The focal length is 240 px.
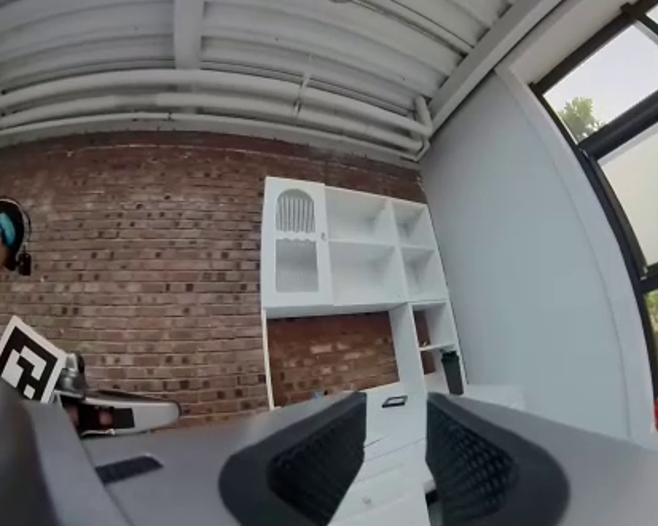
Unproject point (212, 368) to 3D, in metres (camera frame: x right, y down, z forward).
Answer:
(-0.579, 0.494, 1.097)

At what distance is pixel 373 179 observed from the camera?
6.033 feet

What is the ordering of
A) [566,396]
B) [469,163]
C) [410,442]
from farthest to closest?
[469,163]
[566,396]
[410,442]

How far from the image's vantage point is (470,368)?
1.29m

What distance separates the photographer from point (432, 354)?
4.418 feet

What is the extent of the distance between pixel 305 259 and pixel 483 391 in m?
1.03

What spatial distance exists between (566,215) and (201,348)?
1909 mm

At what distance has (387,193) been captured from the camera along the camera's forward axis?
5.998 feet

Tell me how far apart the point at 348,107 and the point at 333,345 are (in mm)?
1458

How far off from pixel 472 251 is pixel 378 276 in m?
0.66

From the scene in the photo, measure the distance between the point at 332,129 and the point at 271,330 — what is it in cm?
141.4

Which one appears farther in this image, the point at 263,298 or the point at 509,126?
the point at 509,126

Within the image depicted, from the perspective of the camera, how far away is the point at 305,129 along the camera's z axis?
1609mm

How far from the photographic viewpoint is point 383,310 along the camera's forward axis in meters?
1.32

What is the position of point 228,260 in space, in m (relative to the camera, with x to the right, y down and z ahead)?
(-0.545, -0.016, 1.313)

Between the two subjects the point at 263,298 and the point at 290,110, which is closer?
the point at 263,298

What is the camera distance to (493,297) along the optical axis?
1200 millimetres

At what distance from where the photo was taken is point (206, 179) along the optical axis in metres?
1.45

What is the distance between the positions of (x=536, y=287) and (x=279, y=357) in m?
1.39

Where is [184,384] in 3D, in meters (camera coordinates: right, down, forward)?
(-0.711, 0.553, 1.032)

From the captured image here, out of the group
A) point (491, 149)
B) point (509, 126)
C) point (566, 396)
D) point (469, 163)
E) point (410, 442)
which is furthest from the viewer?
point (469, 163)

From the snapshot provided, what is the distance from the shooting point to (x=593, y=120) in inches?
29.73

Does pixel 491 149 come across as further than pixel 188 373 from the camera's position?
Yes
